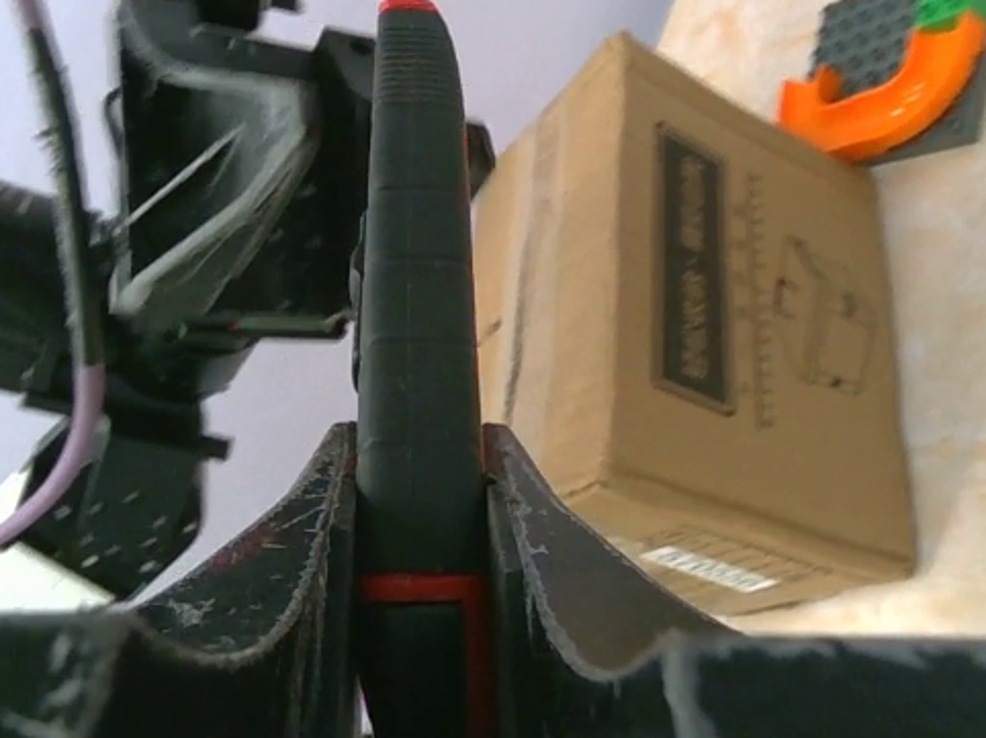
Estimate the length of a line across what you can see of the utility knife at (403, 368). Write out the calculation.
Real span ≈ 1.7 cm
Edge pixels: (356, 370), (477, 367)
Apparent span = √((477 - 356)² + (370 - 367)²) = 121 px
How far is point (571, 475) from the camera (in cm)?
35.3
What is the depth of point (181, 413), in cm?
33.8
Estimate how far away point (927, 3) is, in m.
0.481
